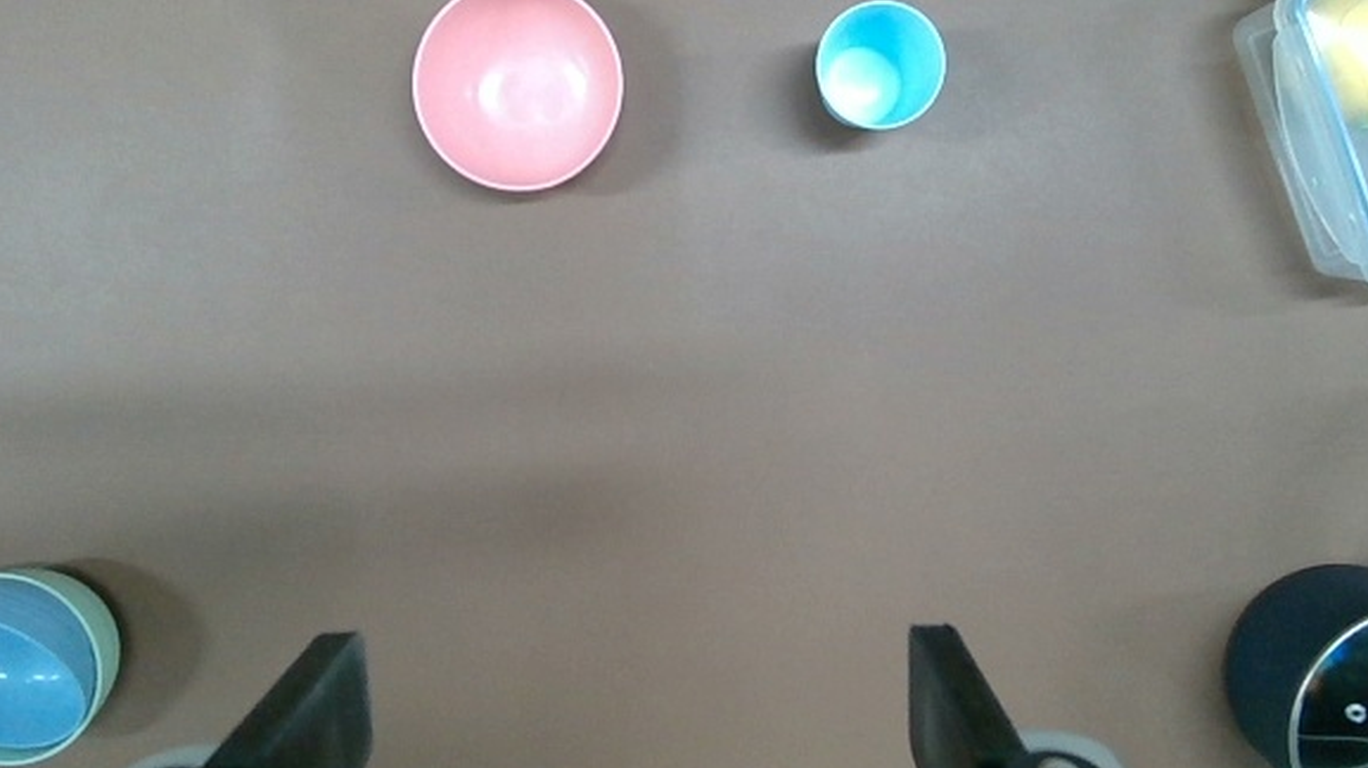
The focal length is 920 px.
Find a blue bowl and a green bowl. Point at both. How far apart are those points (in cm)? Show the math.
Blue bowl: pixel (1, 676), depth ~ 61.1 cm
Green bowl: pixel (96, 636), depth ~ 63.1 cm
Offset across the image ~ 5.4 cm
Depth offset = 63.1 - 61.1 = 2.0 cm
Total distance = sqrt(offset across the image**2 + depth offset**2) = sqrt(5.4**2 + 2.0**2) = 5.8 cm
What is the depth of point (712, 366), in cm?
64.7
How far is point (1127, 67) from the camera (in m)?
0.622
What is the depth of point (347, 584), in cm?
66.7
